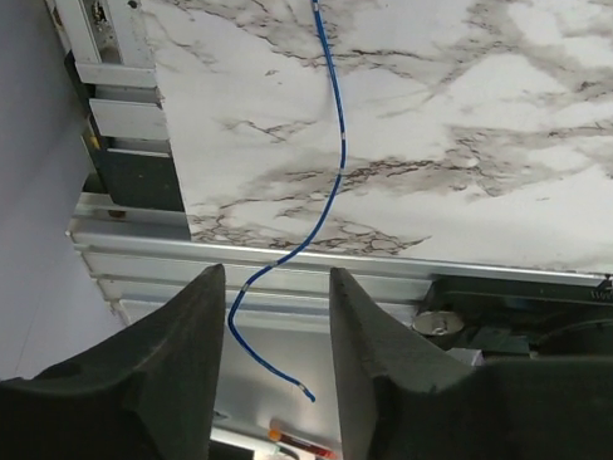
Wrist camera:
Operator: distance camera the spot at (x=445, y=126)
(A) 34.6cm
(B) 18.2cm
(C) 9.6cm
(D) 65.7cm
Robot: (B)
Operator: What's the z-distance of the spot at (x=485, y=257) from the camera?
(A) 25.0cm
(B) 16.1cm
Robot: (A)
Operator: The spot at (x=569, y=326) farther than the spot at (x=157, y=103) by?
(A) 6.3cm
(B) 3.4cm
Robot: (A)
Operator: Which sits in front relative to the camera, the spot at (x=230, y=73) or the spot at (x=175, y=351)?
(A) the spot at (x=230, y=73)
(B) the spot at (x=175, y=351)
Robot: (B)
